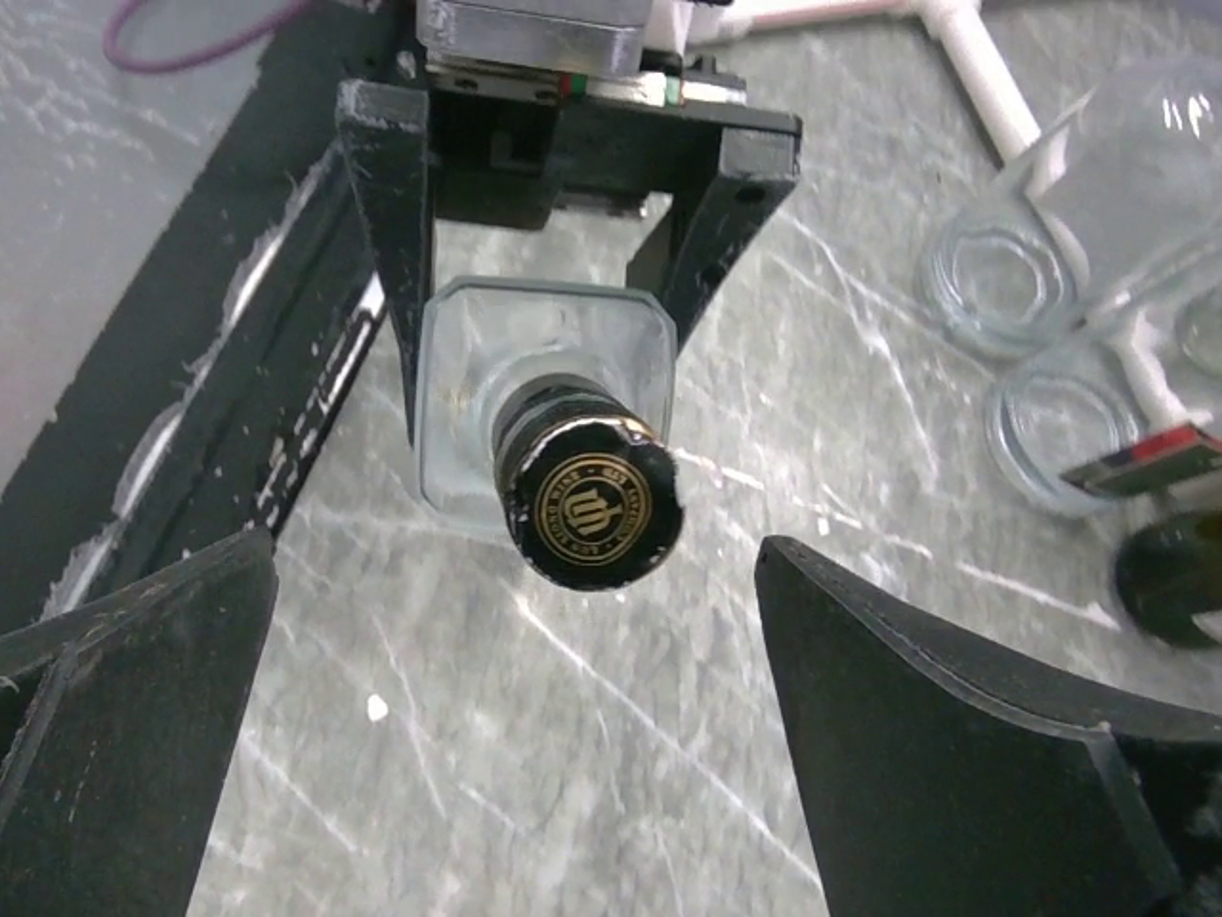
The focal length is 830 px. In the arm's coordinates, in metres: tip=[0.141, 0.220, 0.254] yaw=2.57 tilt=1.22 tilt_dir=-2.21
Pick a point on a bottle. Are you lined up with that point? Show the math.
Bottle: pixel (1154, 163)
Going straight down, the gripper lands at: (510, 558)
Gap right in the image ≈ 0.315 m
Gap up in the image ≈ 0.223 m
Image right, in the arm's axes = (cos(yaw), sin(yaw)) = (cos(2.57), sin(2.57)) = (-0.841, 0.541)
Image up, in the arm's axes = (-sin(yaw), cos(yaw)) = (-0.541, -0.841)
Move = gap right · image right + gap up · image up = 0.315 · (-0.841, 0.541) + 0.223 · (-0.541, -0.841) = (-0.386, -0.017) m
Target = tip + move = (0.141, 0.220) + (-0.386, -0.017) = (-0.245, 0.203) m
Distance to move = √((-0.386)² + (-0.017)²) = 0.386 m
Lined up (within 0.02 m)? 0.386 ≥ 0.02, so no
